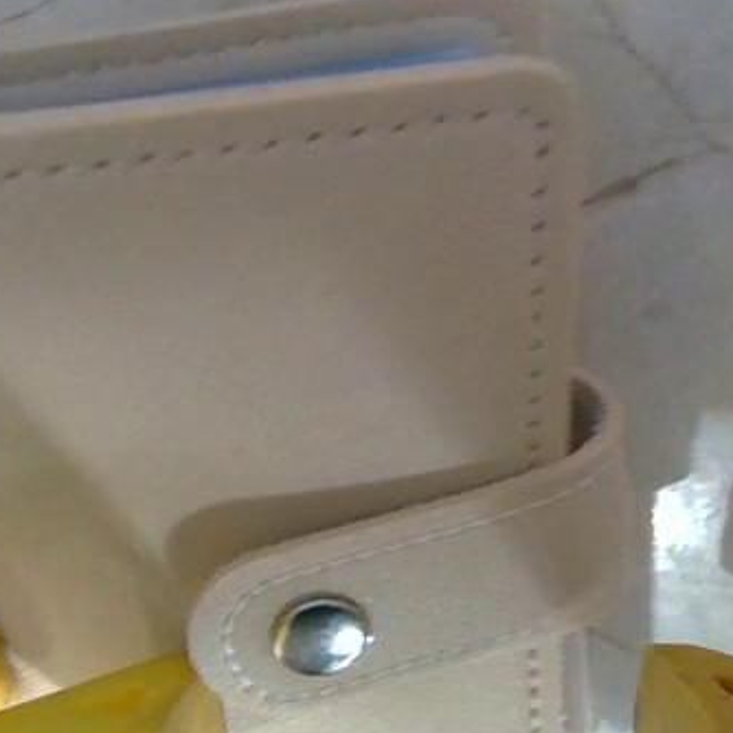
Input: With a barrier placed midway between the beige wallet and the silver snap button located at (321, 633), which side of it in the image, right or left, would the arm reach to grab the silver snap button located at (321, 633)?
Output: Right.
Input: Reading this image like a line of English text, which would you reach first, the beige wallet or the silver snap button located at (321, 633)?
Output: The beige wallet.
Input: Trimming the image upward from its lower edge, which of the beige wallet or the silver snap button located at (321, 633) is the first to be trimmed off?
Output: The silver snap button.
